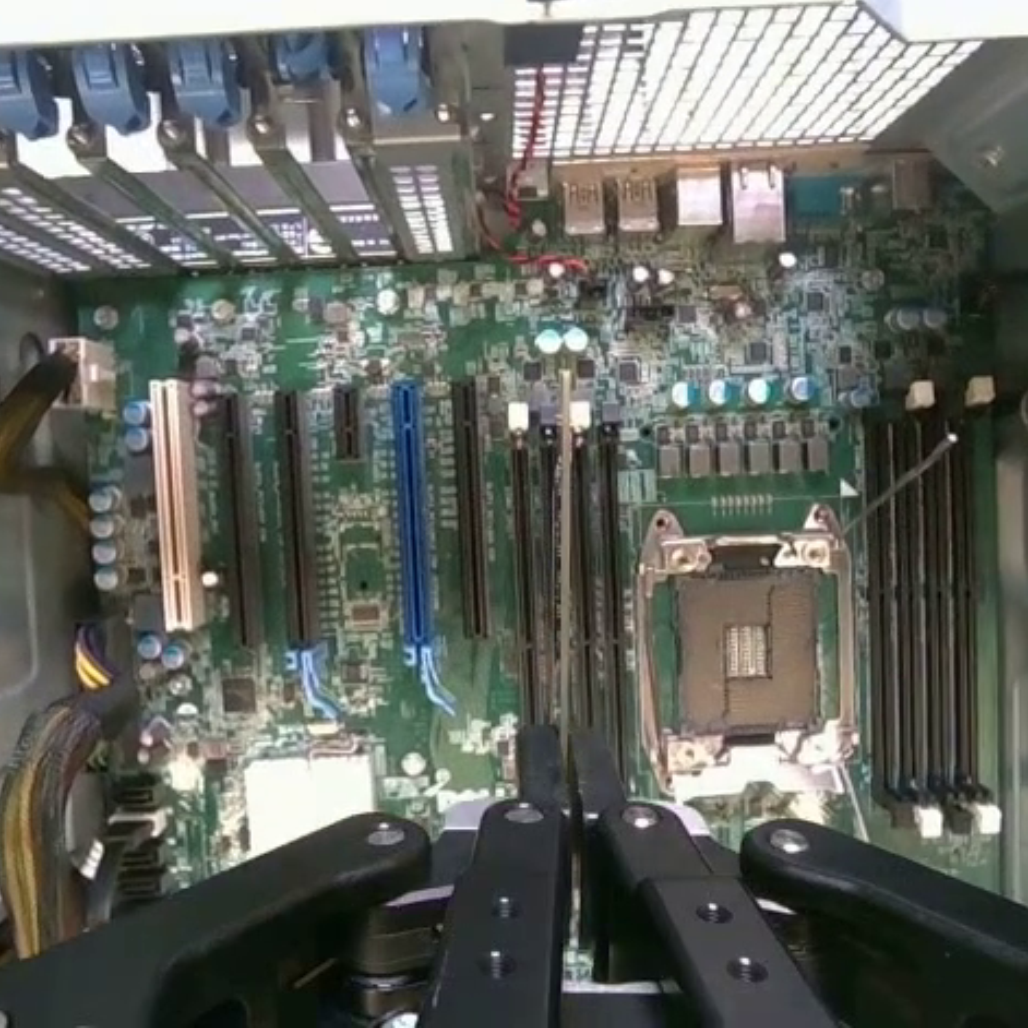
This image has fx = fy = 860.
Input: Which direction of camera yaw, right or left, would take the square processor socket farther from the middle of the image?
Output: left
Input: Would shoving the square processor socket rightward bring it closer to the middle of the picture?
Output: no
